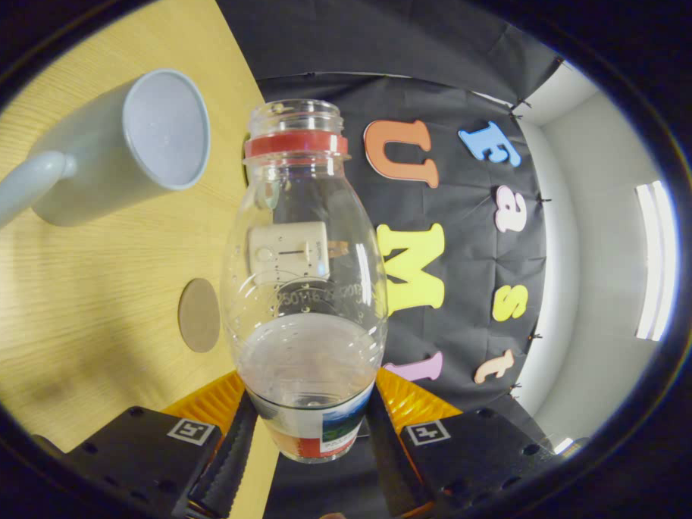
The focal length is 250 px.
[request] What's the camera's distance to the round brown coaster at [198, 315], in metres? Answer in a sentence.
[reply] From the lens, the round brown coaster at [198, 315] is about 0.306 m away.
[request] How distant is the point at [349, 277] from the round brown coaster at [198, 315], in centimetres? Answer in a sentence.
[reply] The point at [349, 277] lies at a distance from the round brown coaster at [198, 315] of about 32.2 cm.
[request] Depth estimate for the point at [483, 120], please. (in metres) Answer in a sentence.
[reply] The point at [483, 120] sits 0.947 m from the camera.
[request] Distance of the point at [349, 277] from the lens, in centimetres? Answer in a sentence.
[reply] From the viewpoint of this photo, the point at [349, 277] is 7.9 cm away.
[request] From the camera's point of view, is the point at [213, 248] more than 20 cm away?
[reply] Yep.
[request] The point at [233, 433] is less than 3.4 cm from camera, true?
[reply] Nope.
